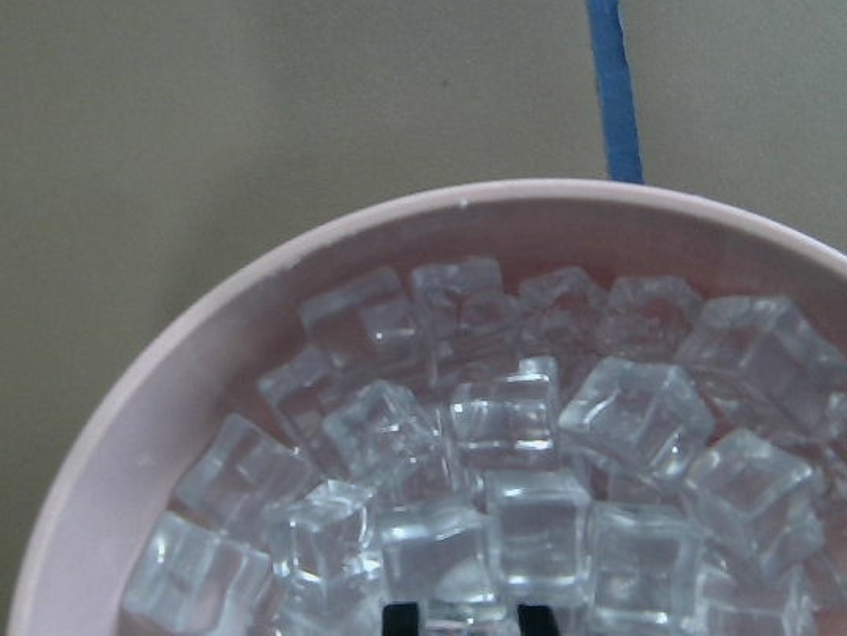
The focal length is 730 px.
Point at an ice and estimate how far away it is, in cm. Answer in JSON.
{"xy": [248, 474], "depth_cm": 18.0}
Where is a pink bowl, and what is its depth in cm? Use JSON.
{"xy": [156, 419], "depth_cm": 14.7}
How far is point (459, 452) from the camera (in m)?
0.172
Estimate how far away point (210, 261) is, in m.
0.231
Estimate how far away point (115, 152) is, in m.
0.232
